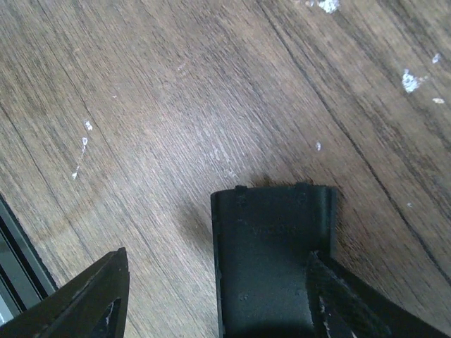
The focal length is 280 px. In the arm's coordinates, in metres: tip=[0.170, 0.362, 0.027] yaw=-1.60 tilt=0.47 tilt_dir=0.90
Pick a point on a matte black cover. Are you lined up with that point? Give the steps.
Matte black cover: pixel (268, 229)
Where the gripper would land: (232, 263)
Offset right in the picture ~ 0.012 m
Offset up in the picture ~ 0.014 m
Picture right, in the arm's axes = (cos(yaw), sin(yaw)) = (cos(-1.60), sin(-1.60)) = (-0.029, -1.000)
Picture up, in the arm's axes = (-sin(yaw), cos(yaw)) = (1.000, -0.029)
Move = offset right * picture right + offset up * picture up = 0.012 * (-0.029, -1.000) + 0.014 * (1.000, -0.029) = (0.014, -0.012) m
Goal = tip + move = (0.170, 0.362) + (0.014, -0.012) = (0.184, 0.350) m
Distance to move = sqrt(0.014**2 + (-0.012)**2) = 0.018 m
Lined up (within 0.02 m)? 0.018 < 0.02, so yes
